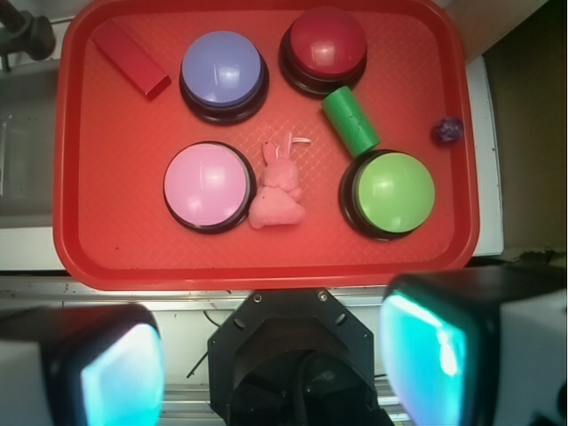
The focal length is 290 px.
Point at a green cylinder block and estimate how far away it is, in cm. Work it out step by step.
Pixel: (349, 121)
Opposite edges: (332, 92), (367, 150)
Size in the image = √((367 - 332)² + (150 - 92)²) = 68 px
Actual size ≈ 6.1 cm
Distance from the camera = focal length · actual size / size in the image = 290 · 6.1 / 68 = 26.0 cm
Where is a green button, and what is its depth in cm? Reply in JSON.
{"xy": [392, 190], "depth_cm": 25.1}
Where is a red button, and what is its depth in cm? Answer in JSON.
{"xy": [325, 45], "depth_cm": 25.0}
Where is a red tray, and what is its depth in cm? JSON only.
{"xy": [89, 257], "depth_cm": 27.1}
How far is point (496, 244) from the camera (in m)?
0.290
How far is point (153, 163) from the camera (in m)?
0.277
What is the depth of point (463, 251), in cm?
27.5
